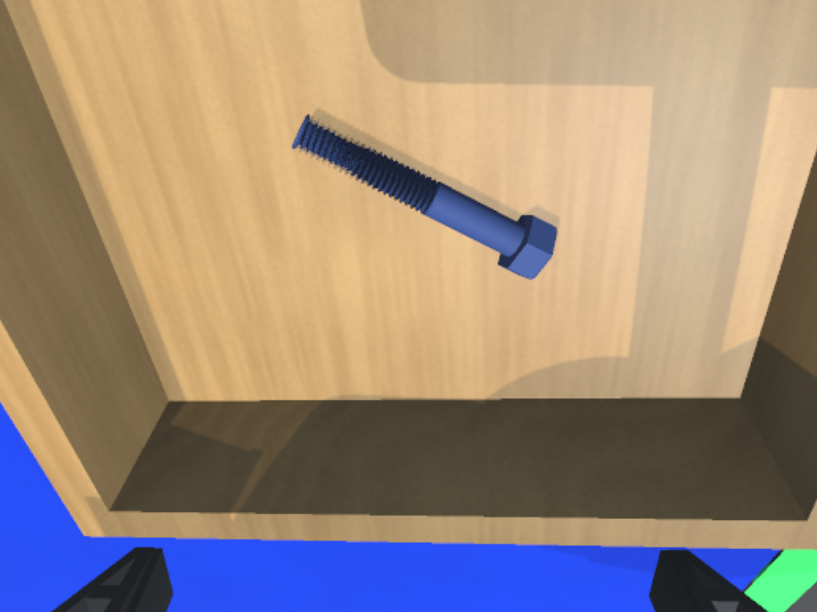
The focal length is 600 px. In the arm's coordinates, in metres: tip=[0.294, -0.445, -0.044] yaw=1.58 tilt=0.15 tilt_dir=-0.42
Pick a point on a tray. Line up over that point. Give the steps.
Tray: at (364, 321)
Where the gripper would land: (420, 420)
Offset right in the image ≈ -0.011 m
Offset up in the image ≈ 0.030 m
Image right, in the arm's axes = (cos(yaw), sin(yaw)) = (cos(1.58), sin(1.58)) = (-0.009, 1.000)
Image up, in the arm's axes = (-sin(yaw), cos(yaw)) = (-1.000, -0.009)
Move = offset right · image right + offset up · image up = -0.011 · (-0.009, 1.000) + 0.030 · (-1.000, -0.009) = (-0.030, -0.011) m
Goal = tip + move = (0.294, -0.445) + (-0.030, -0.011) = (0.264, -0.456) m
Distance to move = √((-0.030)² + (-0.011)²) = 0.032 m
Lined up before the move (within 0.02 m)? 0.032 ≥ 0.02, so no
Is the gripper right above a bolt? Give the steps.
Bolt: at (436, 201)
Where the gripper would land: (420, 420)
Offset right in the image ≈ 0.003 m
Offset up in the image ≈ 0.060 m
Image right, in the arm's axes = (cos(yaw), sin(yaw)) = (cos(1.58), sin(1.58)) = (-0.009, 1.000)
Image up, in the arm's axes = (-sin(yaw), cos(yaw)) = (-1.000, -0.009)
Move = offset right · image right + offset up · image up = 0.003 · (-0.009, 1.000) + 0.060 · (-1.000, -0.009) = (-0.060, 0.002) m
Goal = tip + move = (0.294, -0.445) + (-0.060, 0.002) = (0.234, -0.443) m
Distance to move = √((-0.060)² + 0.002²) = 0.060 m
Lined up (within 0.02 m)? 0.060 ≥ 0.02, so no
